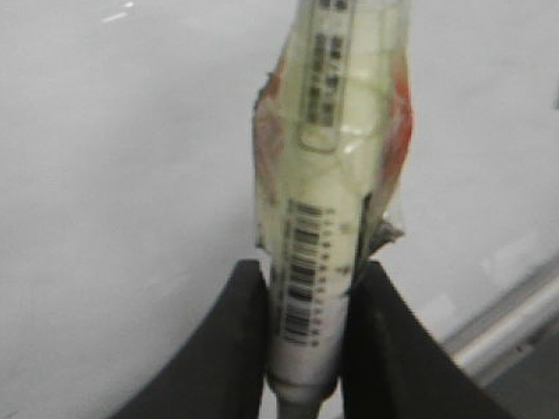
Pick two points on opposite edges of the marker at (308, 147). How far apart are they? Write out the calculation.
True size ≈ 2.7 cm
Edge pixels: (254, 146), (406, 151)
Apparent size = sqrt((406 - 254)^2 + (151 - 146)^2) = 152 px
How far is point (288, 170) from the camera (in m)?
0.097
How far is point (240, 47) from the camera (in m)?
0.183
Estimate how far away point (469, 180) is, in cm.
22.3
